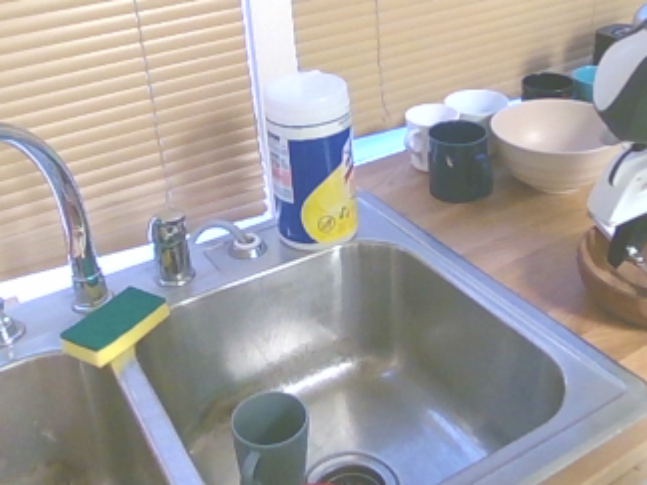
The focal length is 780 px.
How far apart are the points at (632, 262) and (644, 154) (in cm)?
18.1
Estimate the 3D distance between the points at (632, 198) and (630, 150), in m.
0.055
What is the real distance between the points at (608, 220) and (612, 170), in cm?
5.6
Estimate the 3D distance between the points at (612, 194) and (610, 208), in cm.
1.5
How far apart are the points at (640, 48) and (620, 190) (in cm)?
18.6
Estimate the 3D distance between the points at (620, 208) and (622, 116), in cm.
15.7
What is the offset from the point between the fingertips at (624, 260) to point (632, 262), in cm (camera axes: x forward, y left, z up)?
-1.2, -0.5, 0.0
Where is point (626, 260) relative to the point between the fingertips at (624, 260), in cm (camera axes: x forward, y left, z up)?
-1.6, 0.4, 0.3
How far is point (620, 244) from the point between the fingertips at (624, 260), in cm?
3.0
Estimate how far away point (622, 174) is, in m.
0.773
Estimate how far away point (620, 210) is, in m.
0.786
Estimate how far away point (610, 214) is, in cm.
78.7
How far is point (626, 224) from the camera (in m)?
0.876
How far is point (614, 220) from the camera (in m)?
0.792
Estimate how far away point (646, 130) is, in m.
0.663
